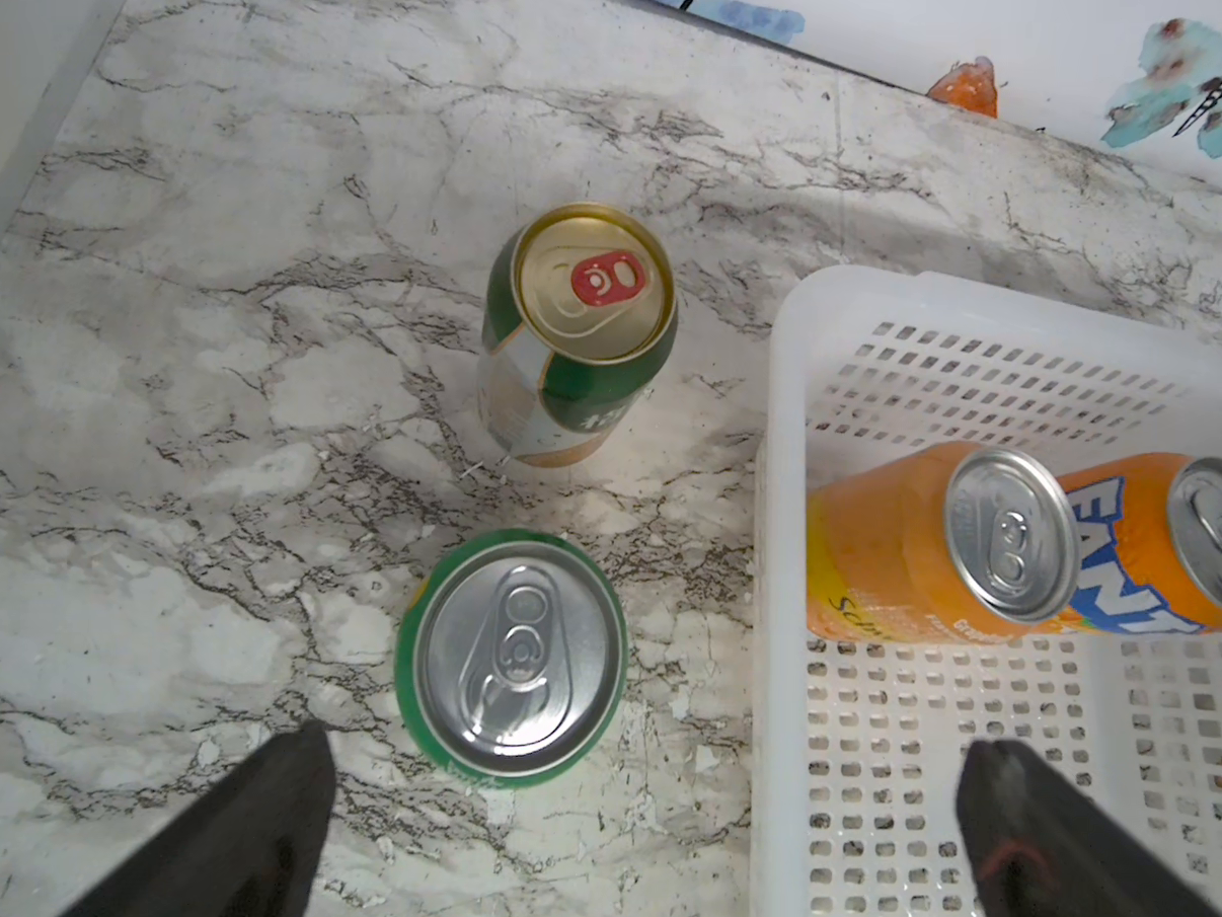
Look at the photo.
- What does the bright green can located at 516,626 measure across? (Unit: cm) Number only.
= 5.9
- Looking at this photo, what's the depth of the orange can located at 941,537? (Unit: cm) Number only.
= 21.4
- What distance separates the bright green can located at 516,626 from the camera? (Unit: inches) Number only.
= 7.1
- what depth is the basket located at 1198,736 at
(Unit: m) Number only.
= 0.303
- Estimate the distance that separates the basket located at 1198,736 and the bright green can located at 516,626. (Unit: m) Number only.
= 0.319
